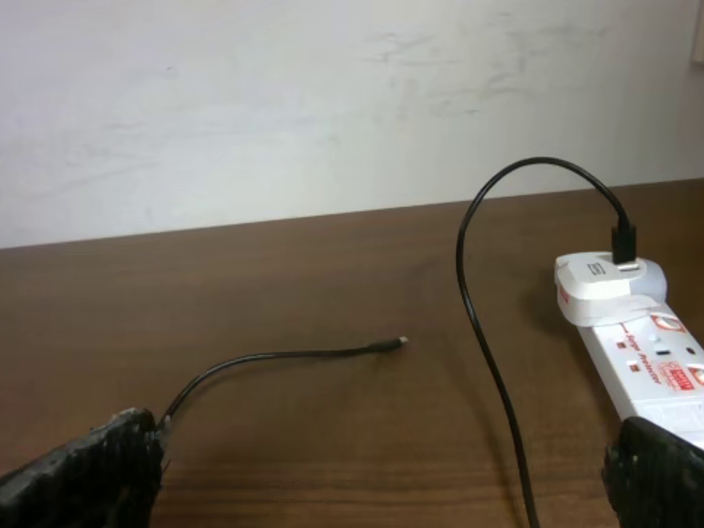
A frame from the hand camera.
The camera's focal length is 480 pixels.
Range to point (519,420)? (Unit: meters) 0.299
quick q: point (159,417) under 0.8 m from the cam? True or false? true
